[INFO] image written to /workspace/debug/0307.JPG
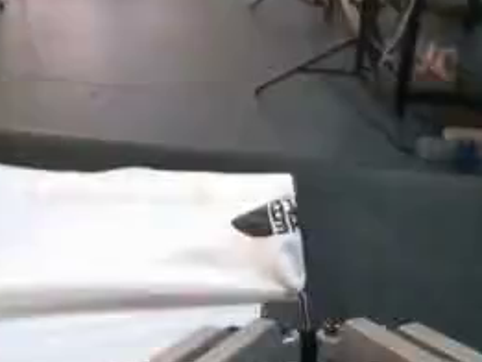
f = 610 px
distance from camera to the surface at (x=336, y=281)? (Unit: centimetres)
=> I'd say 23 centimetres.
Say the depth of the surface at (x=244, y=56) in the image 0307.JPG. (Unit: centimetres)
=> About 253 centimetres from the camera.
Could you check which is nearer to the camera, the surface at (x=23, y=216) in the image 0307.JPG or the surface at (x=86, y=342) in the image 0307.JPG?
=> Going with the surface at (x=86, y=342) in the image 0307.JPG.
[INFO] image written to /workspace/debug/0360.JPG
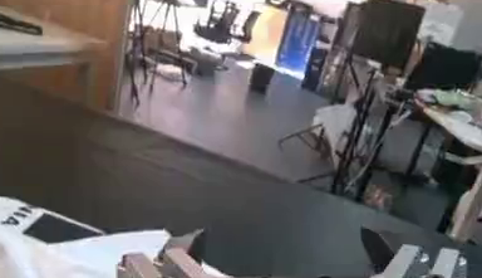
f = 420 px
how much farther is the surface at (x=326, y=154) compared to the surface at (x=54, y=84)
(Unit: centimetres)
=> The surface at (x=326, y=154) is 222 centimetres farther back.
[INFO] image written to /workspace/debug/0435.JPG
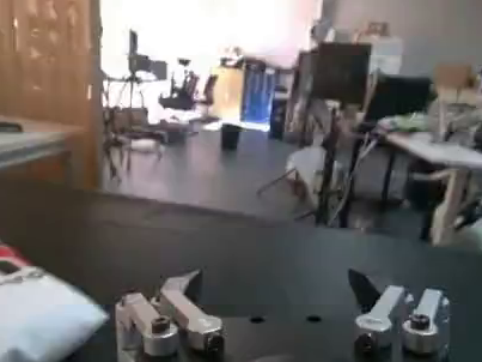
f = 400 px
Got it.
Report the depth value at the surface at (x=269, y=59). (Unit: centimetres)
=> The surface at (x=269, y=59) sits about 683 centimetres away.
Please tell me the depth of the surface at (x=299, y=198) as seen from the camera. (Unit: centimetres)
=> Roughly 354 centimetres from the viewpoint.
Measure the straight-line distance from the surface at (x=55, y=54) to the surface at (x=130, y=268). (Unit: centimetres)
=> Looks like 128 centimetres.
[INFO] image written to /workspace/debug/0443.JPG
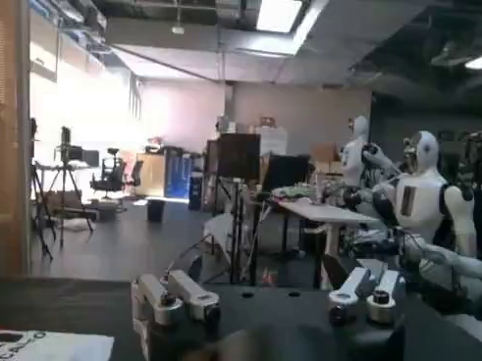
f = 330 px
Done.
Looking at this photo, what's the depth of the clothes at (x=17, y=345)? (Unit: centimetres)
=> 40 centimetres.
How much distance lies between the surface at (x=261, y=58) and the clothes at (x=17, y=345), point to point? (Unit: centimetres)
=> It comes to 634 centimetres.
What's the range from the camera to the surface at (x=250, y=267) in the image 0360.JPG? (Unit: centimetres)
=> The camera is 39 centimetres from the surface at (x=250, y=267) in the image 0360.JPG.
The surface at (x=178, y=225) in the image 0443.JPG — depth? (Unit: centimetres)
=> Close to 507 centimetres.
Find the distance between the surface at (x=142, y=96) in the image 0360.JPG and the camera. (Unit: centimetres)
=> Roughly 374 centimetres from the viewpoint.
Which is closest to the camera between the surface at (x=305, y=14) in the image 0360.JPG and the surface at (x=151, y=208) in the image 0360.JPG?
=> It's the surface at (x=151, y=208) in the image 0360.JPG.
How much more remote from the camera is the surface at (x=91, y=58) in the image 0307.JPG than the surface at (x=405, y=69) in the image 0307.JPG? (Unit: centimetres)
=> 48 centimetres.
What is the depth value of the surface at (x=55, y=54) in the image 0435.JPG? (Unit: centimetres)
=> Looks like 146 centimetres.
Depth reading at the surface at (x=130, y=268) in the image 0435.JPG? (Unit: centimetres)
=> That's 45 centimetres.
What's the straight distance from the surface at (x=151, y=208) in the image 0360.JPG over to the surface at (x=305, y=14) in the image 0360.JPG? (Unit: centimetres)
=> About 629 centimetres.
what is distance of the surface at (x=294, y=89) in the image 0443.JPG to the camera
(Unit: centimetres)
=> Somewhere near 725 centimetres.
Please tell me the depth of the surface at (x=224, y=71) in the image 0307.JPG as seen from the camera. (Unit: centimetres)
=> I'd estimate 239 centimetres.
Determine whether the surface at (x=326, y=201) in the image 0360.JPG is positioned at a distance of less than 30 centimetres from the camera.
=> no
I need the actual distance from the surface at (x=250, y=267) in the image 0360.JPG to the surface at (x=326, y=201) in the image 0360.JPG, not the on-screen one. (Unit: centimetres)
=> Roughly 23 centimetres in a straight line.
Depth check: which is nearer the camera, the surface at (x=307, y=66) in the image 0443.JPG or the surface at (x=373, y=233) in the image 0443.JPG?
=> The surface at (x=373, y=233) in the image 0443.JPG is closer.
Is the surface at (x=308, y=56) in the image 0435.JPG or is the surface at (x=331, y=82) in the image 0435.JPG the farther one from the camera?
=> It would be the surface at (x=308, y=56) in the image 0435.JPG.
